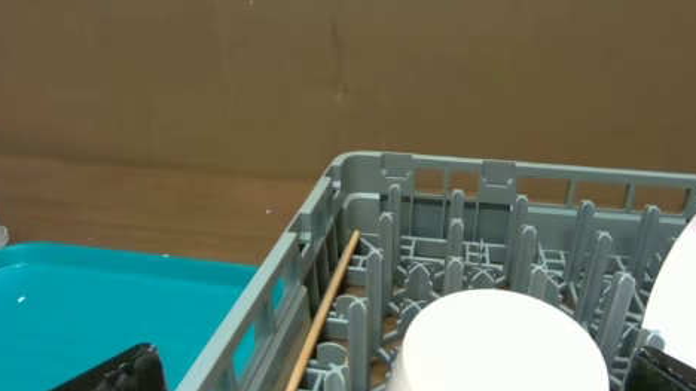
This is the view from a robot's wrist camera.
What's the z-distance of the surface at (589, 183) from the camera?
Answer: 430 mm
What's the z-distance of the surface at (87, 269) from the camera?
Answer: 462 mm
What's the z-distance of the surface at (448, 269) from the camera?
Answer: 398 mm
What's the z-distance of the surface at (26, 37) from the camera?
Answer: 671 mm
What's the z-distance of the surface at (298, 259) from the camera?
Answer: 329 mm
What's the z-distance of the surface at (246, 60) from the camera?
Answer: 611 mm
